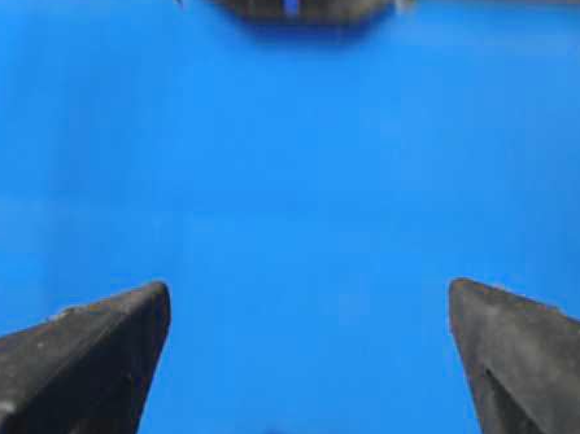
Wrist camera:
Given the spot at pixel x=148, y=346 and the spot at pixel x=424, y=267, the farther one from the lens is the spot at pixel x=424, y=267.
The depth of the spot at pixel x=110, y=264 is fifty-three centimetres.
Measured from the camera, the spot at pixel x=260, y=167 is fifty-nine centimetres away.
